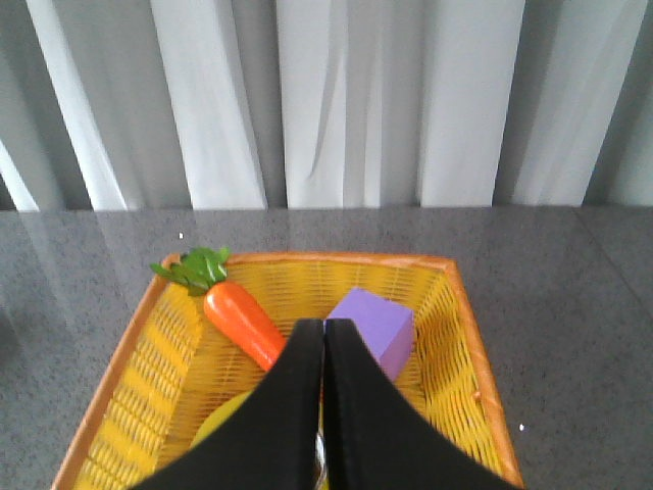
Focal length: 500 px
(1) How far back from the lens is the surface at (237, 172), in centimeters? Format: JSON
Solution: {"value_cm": 64.7}
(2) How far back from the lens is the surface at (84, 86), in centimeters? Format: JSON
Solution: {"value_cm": 56.6}
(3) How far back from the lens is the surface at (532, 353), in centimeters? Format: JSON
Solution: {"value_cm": 48.3}
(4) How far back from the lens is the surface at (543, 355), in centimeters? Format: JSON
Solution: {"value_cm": 48.1}
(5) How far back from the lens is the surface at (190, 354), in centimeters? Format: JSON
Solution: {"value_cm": 46.9}
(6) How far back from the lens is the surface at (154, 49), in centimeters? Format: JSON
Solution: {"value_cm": 58.6}
